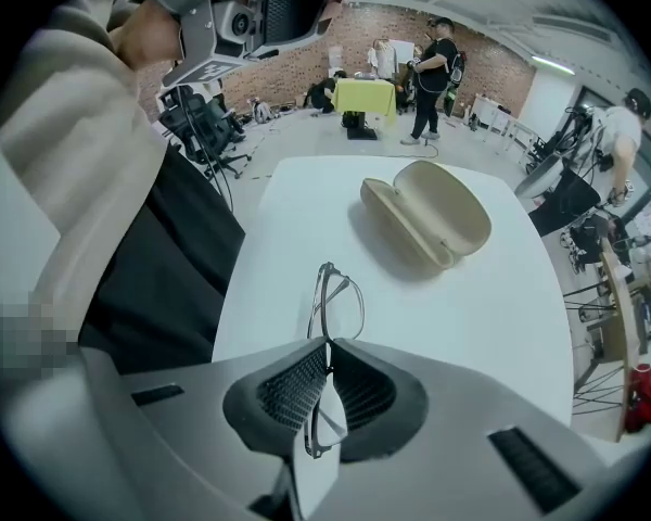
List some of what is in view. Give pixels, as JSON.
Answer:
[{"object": "glasses case", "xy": [428, 228]}, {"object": "table", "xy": [488, 326]}]

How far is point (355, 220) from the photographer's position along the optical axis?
9.52 inches

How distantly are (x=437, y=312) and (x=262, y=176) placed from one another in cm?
198.7

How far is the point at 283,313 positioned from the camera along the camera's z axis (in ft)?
0.617

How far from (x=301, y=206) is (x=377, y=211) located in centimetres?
13.0

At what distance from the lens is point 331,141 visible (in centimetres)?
190.5

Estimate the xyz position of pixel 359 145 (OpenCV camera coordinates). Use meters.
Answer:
(0.428, -1.463, 1.807)

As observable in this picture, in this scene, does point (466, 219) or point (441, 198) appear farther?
point (441, 198)

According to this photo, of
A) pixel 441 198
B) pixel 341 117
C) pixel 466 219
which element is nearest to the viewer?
pixel 466 219

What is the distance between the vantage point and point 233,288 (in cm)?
20.6

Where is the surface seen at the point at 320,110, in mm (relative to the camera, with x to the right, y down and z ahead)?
(-125, -3135, 2696)

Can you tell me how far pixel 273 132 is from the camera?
2268 millimetres

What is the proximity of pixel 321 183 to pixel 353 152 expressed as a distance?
6.164 ft

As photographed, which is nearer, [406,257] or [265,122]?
[406,257]

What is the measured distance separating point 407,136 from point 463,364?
2.871 meters

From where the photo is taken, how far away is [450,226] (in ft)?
0.682

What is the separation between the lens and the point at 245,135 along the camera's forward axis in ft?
7.903

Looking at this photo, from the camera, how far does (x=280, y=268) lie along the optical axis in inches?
8.50
